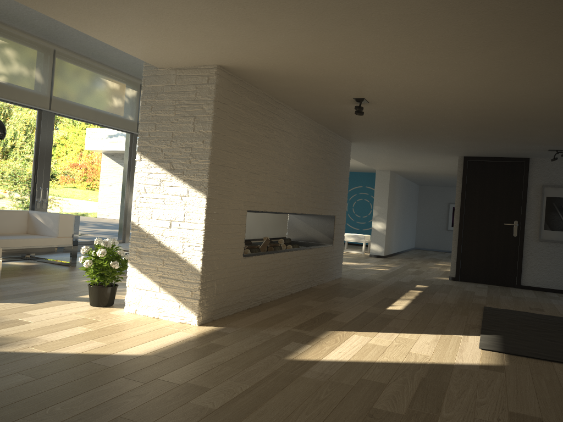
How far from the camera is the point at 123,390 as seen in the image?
7.56 feet

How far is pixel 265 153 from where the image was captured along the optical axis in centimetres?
448

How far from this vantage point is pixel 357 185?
14593 millimetres

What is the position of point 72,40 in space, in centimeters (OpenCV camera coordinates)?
(-293, -230, 684)

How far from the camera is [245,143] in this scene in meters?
4.14

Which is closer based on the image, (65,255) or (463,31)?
(463,31)

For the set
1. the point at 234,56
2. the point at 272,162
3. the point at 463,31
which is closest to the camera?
the point at 463,31

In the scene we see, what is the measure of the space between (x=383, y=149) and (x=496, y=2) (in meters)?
5.25

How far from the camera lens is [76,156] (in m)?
7.64

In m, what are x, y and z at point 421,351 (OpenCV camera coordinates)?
(0.97, 1.02, 3.38)

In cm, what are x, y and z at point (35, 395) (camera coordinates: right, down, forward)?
(-110, 85, 218)

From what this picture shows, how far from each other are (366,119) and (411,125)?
0.53 m

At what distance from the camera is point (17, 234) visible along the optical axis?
19.4 ft

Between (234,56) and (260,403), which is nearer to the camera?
(260,403)

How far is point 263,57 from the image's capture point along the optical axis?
11.1 ft

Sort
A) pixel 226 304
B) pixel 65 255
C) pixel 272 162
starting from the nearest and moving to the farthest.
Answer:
pixel 226 304
pixel 272 162
pixel 65 255

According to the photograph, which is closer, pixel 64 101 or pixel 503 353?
pixel 503 353

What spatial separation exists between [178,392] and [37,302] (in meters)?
2.25

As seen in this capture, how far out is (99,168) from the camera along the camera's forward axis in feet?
26.6

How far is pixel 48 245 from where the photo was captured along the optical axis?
18.9 feet

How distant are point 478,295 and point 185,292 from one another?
415 centimetres

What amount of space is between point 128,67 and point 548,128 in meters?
6.25

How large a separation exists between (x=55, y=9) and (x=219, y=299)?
230 centimetres
